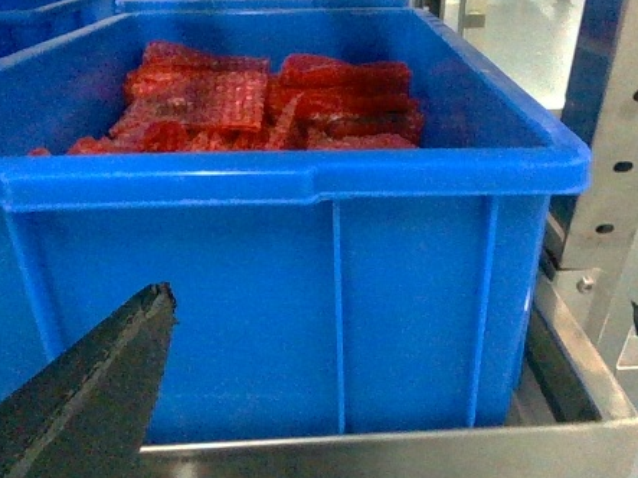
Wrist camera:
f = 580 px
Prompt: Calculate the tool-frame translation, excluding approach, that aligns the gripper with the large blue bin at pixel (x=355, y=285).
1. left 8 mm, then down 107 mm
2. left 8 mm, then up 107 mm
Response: 1.

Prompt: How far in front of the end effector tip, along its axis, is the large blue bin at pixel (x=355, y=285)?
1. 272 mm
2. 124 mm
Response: 2.

